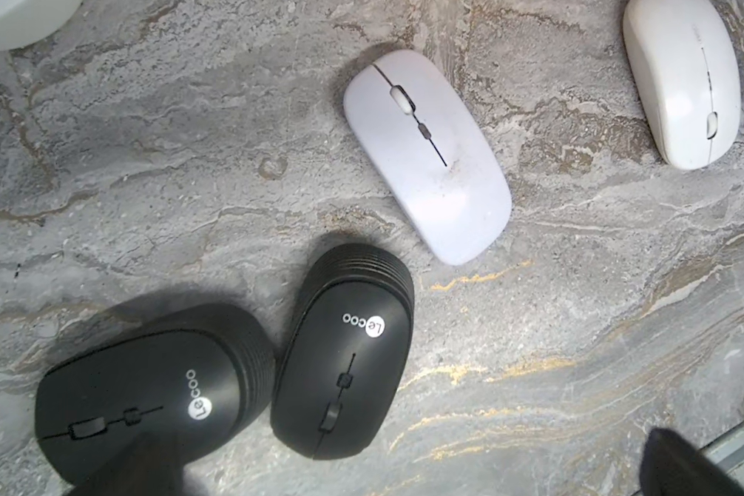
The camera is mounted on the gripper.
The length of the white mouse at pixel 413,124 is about 10.7 cm.
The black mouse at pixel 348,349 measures 5.5 cm across.
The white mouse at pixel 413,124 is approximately 5.5 cm in width.
